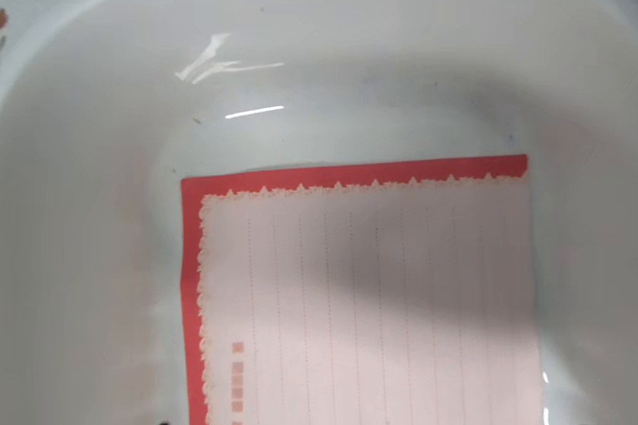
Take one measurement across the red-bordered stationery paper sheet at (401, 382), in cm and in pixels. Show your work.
Physical size ≈ 12.6 cm
Edge pixels: (189, 392), (540, 376)
Size in pixels = √((540 − 189)² + (392 − 376)²) = 351 px
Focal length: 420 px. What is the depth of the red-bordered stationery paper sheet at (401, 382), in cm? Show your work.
Distance from the camera = focal length × physical size / size in pixels = 420 × 12.6 / 351 = 15.1 cm
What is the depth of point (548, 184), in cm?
15.2
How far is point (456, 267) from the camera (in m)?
0.151
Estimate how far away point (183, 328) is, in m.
0.155
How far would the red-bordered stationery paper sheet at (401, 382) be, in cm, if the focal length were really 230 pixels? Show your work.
Distance from the camera = focal length × physical size / size in pixels = 230 × 12.6 / 351 = 8.3 cm
